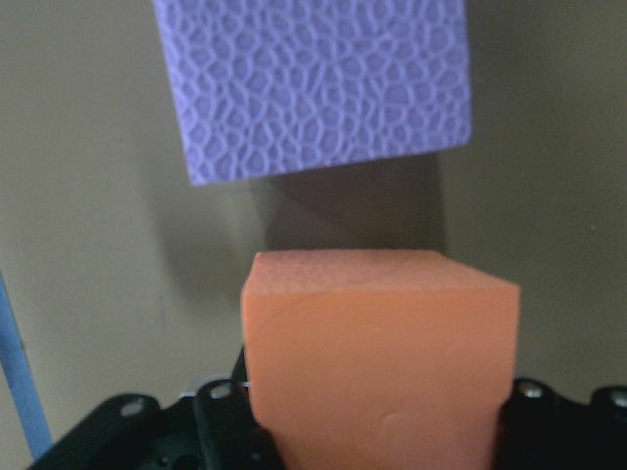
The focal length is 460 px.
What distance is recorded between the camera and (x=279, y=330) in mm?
98

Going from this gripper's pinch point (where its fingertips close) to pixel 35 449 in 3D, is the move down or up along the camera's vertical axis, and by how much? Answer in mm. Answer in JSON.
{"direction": "down", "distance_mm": 45}

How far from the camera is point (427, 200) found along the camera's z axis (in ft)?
0.526

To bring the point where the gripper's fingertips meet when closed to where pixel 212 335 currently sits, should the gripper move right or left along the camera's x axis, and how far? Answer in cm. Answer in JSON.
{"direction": "left", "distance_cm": 5.2}

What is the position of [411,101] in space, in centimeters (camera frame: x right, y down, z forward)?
(1.8, -2.6, 9.0)

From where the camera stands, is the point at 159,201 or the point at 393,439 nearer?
the point at 393,439

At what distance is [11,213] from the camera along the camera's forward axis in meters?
0.156

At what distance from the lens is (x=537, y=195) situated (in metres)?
0.161

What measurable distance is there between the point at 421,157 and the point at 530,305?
7.0 cm

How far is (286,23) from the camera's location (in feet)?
0.286

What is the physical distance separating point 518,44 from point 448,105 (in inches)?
3.15

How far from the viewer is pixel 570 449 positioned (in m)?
0.091

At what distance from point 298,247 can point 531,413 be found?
89 millimetres

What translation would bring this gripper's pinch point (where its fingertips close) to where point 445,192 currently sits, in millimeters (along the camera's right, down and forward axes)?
(32, -53, 1)

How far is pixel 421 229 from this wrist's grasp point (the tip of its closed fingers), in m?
0.047

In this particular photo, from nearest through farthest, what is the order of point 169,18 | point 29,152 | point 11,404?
point 169,18 < point 29,152 < point 11,404

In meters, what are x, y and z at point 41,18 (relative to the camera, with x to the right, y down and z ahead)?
(-0.087, -0.067, 0.142)

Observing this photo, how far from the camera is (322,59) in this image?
88 millimetres

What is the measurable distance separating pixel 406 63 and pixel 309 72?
1.9cm

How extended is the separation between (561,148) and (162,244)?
0.142 m

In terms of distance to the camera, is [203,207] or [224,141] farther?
[203,207]

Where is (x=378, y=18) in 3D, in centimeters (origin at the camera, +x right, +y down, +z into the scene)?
(1.1, -4.1, 8.7)

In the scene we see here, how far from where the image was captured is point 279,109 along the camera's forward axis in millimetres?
90

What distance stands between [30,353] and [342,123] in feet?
0.492

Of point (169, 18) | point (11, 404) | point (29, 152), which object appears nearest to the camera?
point (169, 18)

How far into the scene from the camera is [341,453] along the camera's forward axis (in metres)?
0.105
